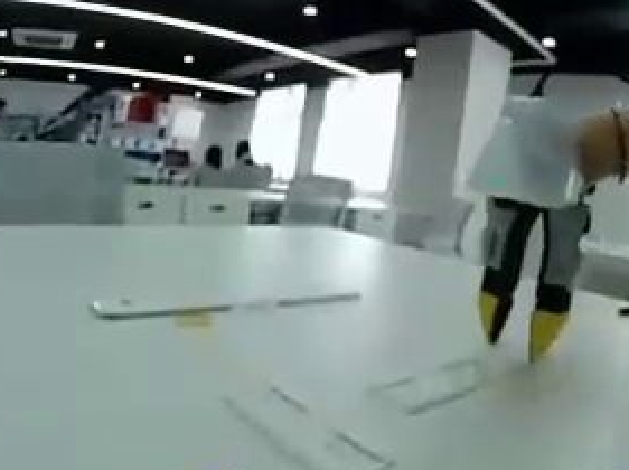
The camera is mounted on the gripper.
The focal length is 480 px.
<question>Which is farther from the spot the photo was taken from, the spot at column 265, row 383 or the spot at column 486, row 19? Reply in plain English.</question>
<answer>Of the pair the spot at column 265, row 383 and the spot at column 486, row 19, the one farther out is the spot at column 486, row 19.</answer>
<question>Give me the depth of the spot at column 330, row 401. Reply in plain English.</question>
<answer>The spot at column 330, row 401 appears at a camera distance of 11.8 inches.</answer>
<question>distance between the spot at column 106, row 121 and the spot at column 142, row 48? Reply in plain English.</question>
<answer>The spot at column 106, row 121 and the spot at column 142, row 48 sit about 42.5 inches from each other.</answer>
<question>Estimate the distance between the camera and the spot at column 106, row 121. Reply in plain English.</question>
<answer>From the lens, the spot at column 106, row 121 is about 225.0 inches away.</answer>
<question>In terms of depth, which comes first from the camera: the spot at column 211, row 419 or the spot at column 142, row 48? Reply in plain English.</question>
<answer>Of the spot at column 211, row 419 and the spot at column 142, row 48, the camera is closer to the spot at column 211, row 419.</answer>
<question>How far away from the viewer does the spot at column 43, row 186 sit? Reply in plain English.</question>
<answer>Looking through the camera, the spot at column 43, row 186 is about 40.5 inches away.</answer>
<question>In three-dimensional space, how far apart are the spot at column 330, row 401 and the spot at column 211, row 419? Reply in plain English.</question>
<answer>In the real scene, the spot at column 330, row 401 and the spot at column 211, row 419 are separated by 3.2 inches, point to point.</answer>
